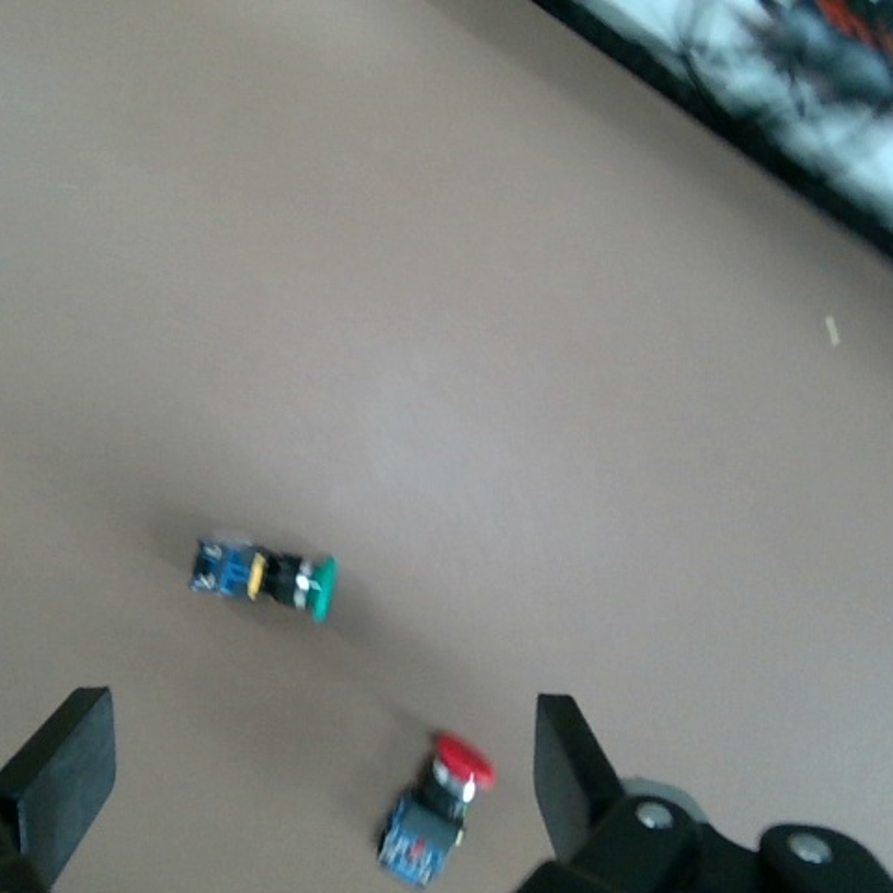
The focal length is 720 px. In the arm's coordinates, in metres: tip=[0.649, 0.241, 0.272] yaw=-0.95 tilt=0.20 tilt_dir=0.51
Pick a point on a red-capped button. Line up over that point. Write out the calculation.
Red-capped button: at (434, 817)
Spot straight below the gripper: (347, 584)
Error right in the image ≈ 0.047 m
Error up in the image ≈ -0.128 m
Image right, in the arm's axes = (cos(yaw), sin(yaw)) = (cos(-0.95), sin(-0.95)) = (0.582, -0.813)
Image up, in the arm's axes = (-sin(yaw), cos(yaw)) = (0.813, 0.582)
Move = error right × image right + error up × image up = 0.047 × (0.582, -0.813) + (-0.128) × (0.813, 0.582) = (-0.077, -0.113) m
Target = tip + move = (0.649, 0.241) + (-0.077, -0.113) = (0.572, 0.128) m
Length of the move = √((-0.077)² + (-0.113)²) = 0.137 m
Already lined up (within 0.02 m)? 0.137 ≥ 0.02, so no
